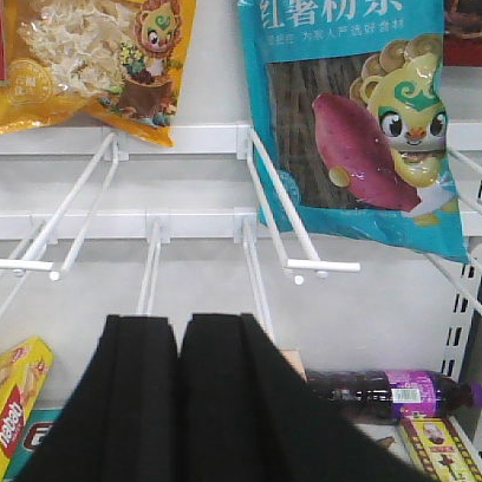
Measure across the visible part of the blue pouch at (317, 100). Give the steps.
Actual size ≈ 17.0 cm
Endpoints: (250, 106), (436, 92)
Size in the image = sqrt((436 - 250)^2 + (106 - 92)^2) = 187 px
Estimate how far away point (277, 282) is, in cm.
68.7
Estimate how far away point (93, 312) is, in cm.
70.4
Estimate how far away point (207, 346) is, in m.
0.108
